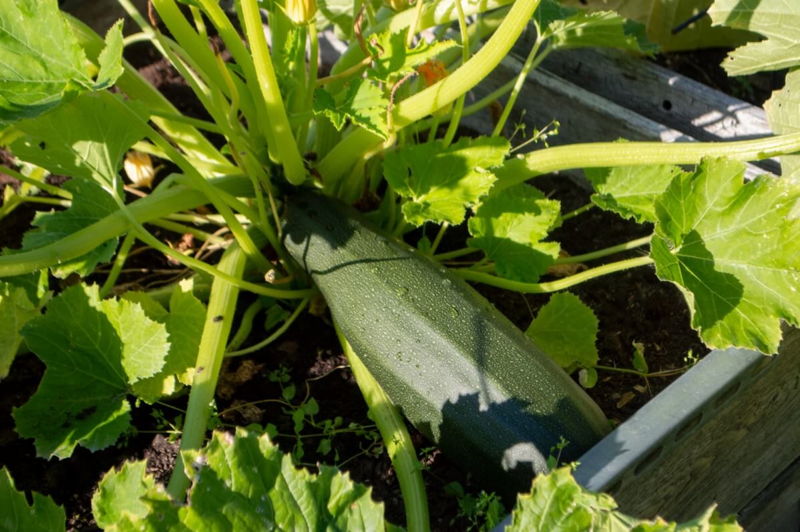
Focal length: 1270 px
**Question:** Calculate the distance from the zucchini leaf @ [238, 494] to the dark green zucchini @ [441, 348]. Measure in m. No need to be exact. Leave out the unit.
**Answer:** 0.3

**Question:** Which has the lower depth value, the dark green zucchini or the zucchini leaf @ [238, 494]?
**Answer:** zucchini leaf

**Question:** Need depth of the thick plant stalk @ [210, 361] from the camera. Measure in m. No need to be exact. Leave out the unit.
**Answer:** 1.3

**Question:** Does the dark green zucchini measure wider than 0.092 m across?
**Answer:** yes

